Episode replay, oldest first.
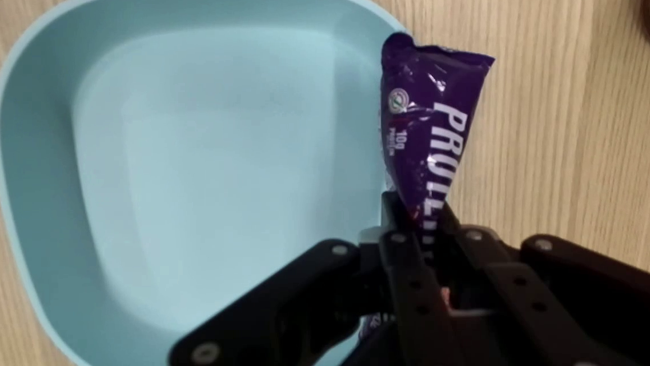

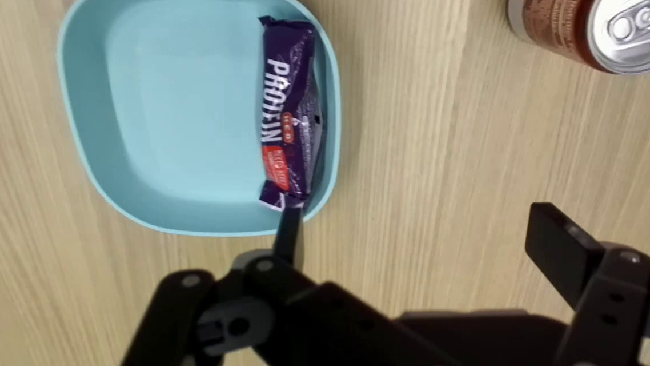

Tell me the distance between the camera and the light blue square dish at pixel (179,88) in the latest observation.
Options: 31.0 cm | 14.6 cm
31.0 cm
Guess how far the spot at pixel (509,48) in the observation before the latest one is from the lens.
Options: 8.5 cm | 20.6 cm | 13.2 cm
20.6 cm
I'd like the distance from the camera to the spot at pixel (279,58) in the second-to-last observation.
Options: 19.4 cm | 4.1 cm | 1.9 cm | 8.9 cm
19.4 cm
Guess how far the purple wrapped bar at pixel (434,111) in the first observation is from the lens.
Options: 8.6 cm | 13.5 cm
13.5 cm
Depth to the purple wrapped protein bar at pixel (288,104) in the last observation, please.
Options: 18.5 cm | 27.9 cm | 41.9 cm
27.9 cm
